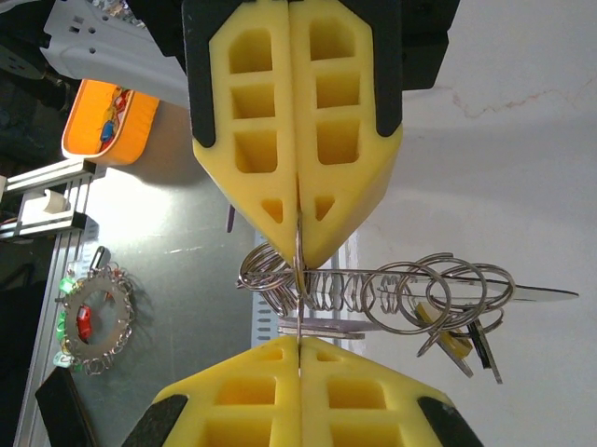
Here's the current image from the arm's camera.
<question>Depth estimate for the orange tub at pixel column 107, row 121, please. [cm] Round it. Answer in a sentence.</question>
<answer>From where the picture was taken, the orange tub at pixel column 107, row 121 is about 71cm away.</answer>
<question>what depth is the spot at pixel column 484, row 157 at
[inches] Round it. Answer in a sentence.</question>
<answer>In this image, the depth of the spot at pixel column 484, row 157 is roughly 16in.</answer>
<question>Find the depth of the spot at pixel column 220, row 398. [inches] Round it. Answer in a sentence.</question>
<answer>The estimated depth of the spot at pixel column 220, row 398 from the camera is 3in.</answer>
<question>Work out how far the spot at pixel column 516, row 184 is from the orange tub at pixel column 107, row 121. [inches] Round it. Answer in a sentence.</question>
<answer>Taking depth into account, the spot at pixel column 516, row 184 and the orange tub at pixel column 107, row 121 are 28in apart.</answer>
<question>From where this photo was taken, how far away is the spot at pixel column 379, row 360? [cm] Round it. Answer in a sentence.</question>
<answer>The spot at pixel column 379, row 360 appears at a camera distance of 39cm.</answer>
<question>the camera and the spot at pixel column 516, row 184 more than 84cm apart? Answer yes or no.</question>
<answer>No</answer>
